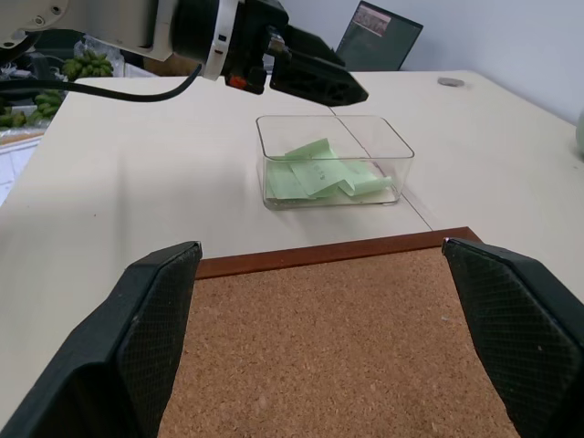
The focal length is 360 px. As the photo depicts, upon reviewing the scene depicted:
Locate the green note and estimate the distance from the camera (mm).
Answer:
(319,172), 375 mm

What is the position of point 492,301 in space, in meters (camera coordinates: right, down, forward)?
(0.045, 0.018, 0.078)

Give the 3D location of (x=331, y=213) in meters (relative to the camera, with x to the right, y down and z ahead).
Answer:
(0.044, -0.006, 0.356)

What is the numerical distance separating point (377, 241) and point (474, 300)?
24.1cm

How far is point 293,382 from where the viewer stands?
207 mm

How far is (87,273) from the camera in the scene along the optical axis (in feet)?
0.894

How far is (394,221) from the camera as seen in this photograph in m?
0.353

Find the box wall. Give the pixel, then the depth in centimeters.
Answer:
[333,159], 38.4 centimeters

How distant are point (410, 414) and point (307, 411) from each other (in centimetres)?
5.8

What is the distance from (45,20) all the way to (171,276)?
20.6 cm

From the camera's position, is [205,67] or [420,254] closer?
[205,67]

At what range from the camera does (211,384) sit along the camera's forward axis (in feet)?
0.663

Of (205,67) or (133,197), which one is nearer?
(205,67)

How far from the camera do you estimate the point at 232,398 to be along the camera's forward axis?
0.647 feet

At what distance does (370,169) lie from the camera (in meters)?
0.392

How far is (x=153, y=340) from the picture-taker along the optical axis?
0.067 m

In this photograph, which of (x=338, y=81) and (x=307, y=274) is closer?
(x=338, y=81)

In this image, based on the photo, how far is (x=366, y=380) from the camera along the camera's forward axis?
0.695ft

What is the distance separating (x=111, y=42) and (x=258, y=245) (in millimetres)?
178
